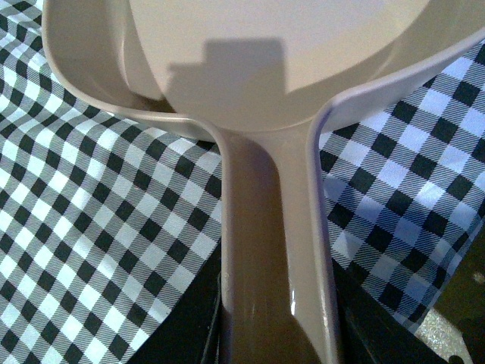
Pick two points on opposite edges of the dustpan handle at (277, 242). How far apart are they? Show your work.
Real span ≈ 2.7 cm
Edge pixels: (222, 244), (327, 242)
Span in the image = sqrt((327 - 222)^2 + (244 - 242)^2) = 105 px
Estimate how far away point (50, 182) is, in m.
0.190
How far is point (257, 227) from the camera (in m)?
0.092
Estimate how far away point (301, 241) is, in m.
0.084
